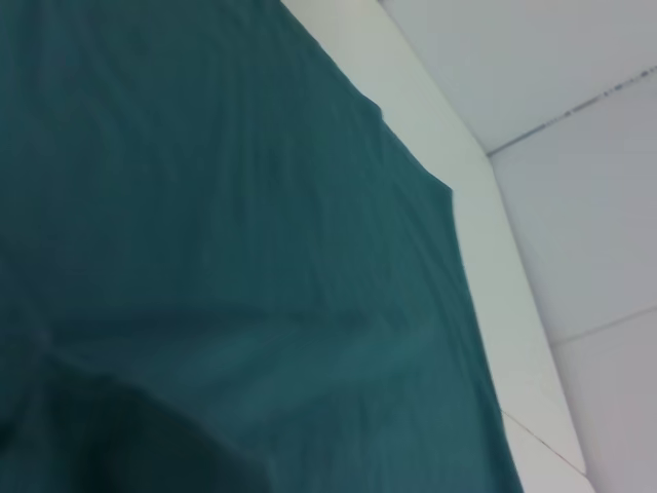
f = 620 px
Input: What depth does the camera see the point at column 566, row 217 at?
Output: 102.0 cm.
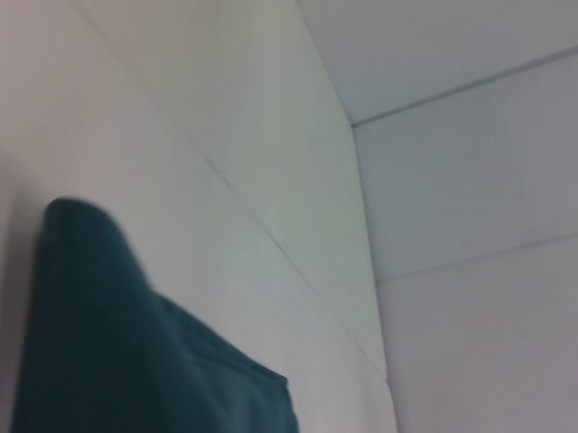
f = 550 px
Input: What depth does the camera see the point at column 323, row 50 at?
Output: 106.5 cm.
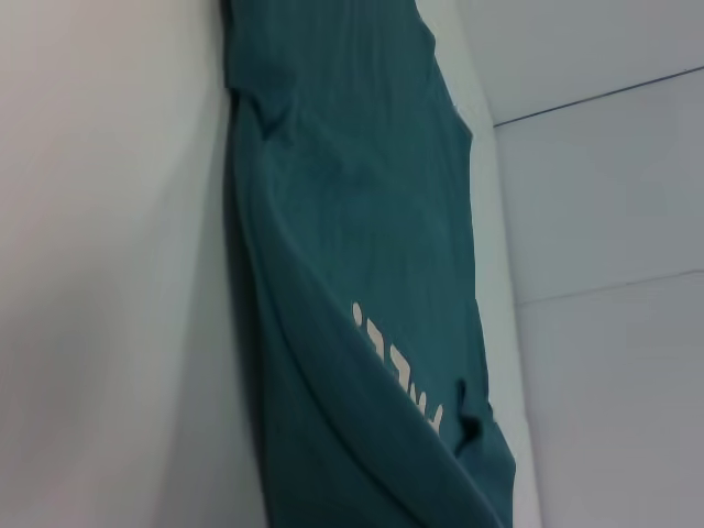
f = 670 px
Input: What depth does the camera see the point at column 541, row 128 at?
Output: 125.1 cm.
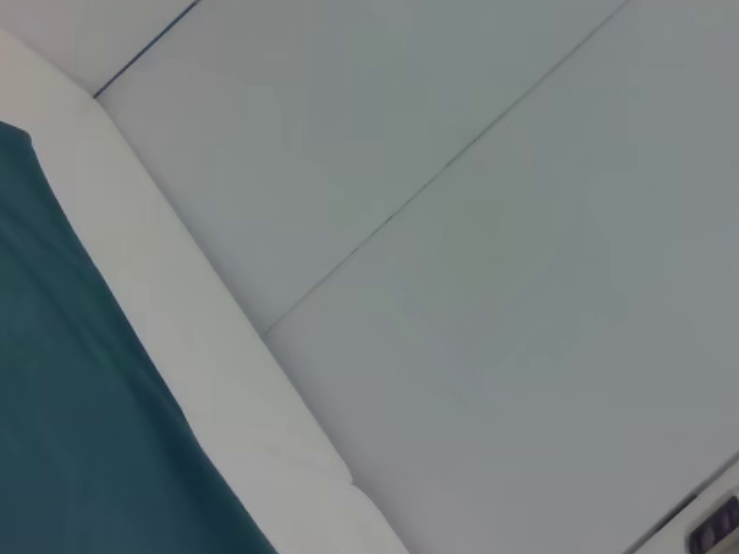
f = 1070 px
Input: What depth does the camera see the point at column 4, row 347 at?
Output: 54.2 cm.
